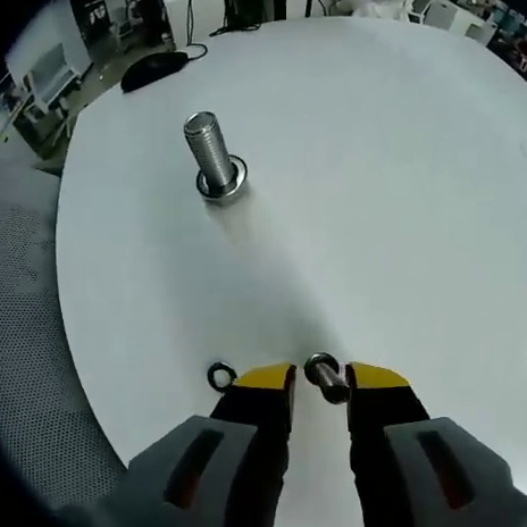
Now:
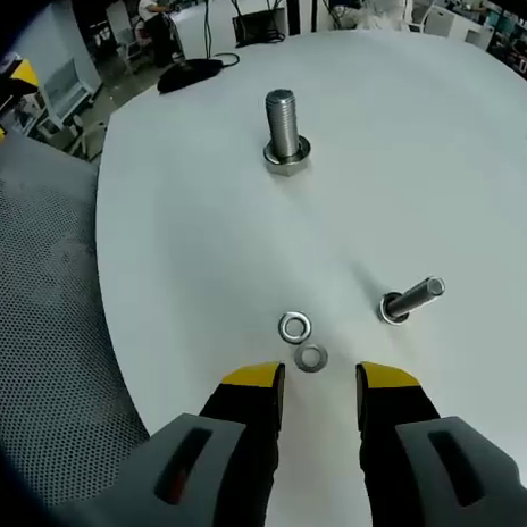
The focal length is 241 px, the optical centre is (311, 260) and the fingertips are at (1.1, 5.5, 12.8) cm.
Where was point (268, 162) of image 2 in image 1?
[201, 192]
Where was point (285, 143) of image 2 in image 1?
[216, 173]
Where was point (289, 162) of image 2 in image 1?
[221, 193]
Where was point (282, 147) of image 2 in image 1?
[212, 176]
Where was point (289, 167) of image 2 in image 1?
[221, 199]
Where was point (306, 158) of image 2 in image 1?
[243, 184]
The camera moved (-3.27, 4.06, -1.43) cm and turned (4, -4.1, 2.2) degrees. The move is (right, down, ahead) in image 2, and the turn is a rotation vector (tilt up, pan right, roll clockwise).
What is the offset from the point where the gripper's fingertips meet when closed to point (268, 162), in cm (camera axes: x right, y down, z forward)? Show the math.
Same point in image 1: (201, 192)
Lens distortion: significant, but it mostly cancels in the depth
With the camera's turn undone = (201, 192) rotated by (-4, 4.1, -2.2) degrees = (221, 215)
Disparity in y = 215 - 162 = 53 px
Pixels from centre = 215 - 260 = -45 px
Depth = (focal length × move down - pixels from centre × move ahead) / disparity = (241 × 4.06 - (-45) × (-1.43)) / 53 = (978.46 - 64.35) / 53 = 914.11 / 53 = 17.2 cm
Right of the camera ≈ -3.3 cm
Down from the camera ≈ -7.5 cm
From the fingertips = (right, down, depth) - fingertips = (-3.3, -7.5, 17.2) - (1.1, 5.5, 12.8) = (-4.4, -13.0, 4.4) cm
Between the fingers? no
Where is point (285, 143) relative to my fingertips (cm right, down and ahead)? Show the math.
Same point in image 1: (216, 173)
Lens distortion: significant, but it mostly cancels in the depth
With the camera's turn undone = (216, 173) rotated by (-4, 4.1, -2.2) degrees = (234, 197)
Disparity in y = 197 - 143 = 54 px
Pixels from centre = 197 - 260 = -63 px
Depth = (focal length × move down - pixels from centre × move ahead) / disparity = (241 × 4.06 - (-63) × (-1.43)) / 54 = (978.46 - 90.09) / 54 = 888.37 / 54 = 16.5 cm
Right of the camera ≈ -1.9 cm
Down from the camera ≈ -8.8 cm
From the fingertips = (right, down, depth) - fingertips = (-1.9, -8.8, 16.5) - (1.1, 5.5, 12.8) = (-3.0, -14.3, 3.7) cm
Between the fingers? no
